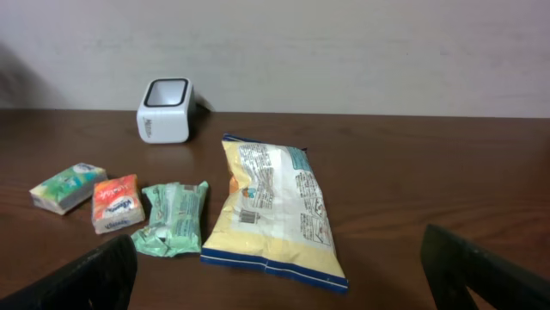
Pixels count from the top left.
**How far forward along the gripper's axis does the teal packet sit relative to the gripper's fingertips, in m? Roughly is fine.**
0.14m

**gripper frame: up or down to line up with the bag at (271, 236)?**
down

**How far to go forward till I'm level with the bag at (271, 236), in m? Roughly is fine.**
0.12m

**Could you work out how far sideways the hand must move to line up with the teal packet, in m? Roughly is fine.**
left: 0.10m

